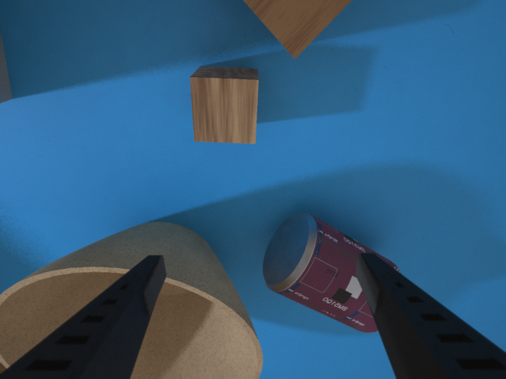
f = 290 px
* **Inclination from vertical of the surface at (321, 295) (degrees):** 88°
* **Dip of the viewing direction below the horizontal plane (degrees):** 59°
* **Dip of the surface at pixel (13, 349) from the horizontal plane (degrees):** 72°
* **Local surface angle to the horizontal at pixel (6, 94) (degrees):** 90°
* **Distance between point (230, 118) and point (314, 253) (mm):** 118mm
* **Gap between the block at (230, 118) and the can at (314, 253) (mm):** 84mm
